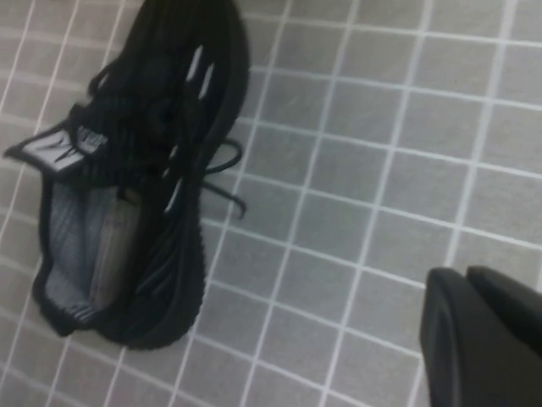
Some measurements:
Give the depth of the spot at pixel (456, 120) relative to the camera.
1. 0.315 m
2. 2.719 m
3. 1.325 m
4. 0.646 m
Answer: 1.
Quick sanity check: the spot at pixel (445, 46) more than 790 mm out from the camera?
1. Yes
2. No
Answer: 2.
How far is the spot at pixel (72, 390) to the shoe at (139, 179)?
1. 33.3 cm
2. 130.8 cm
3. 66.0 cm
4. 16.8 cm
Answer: 4.
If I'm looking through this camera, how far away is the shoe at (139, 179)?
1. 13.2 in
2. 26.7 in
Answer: 1.
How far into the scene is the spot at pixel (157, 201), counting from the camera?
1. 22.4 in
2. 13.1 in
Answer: 2.
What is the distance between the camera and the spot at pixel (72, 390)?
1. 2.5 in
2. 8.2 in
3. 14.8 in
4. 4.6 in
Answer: 3.
